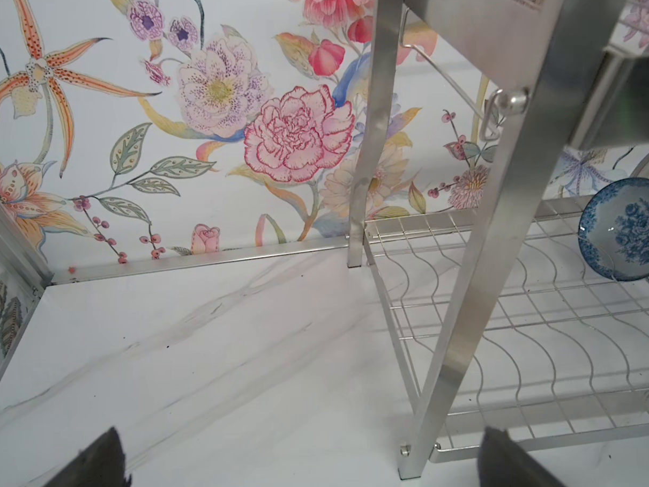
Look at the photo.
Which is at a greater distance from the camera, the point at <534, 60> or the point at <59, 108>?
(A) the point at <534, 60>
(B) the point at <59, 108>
(B) the point at <59, 108>
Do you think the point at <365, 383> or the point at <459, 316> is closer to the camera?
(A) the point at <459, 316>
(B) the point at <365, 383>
(A) the point at <459, 316>
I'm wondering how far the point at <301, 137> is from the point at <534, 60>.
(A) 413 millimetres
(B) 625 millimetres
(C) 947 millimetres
(A) 413 millimetres
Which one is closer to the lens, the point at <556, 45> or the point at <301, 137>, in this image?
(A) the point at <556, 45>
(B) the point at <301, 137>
(A) the point at <556, 45>
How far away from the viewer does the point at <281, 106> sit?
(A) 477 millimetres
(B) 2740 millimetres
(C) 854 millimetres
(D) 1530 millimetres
(A) 477 millimetres
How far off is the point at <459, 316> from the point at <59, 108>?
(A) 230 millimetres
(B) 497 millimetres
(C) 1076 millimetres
(B) 497 millimetres
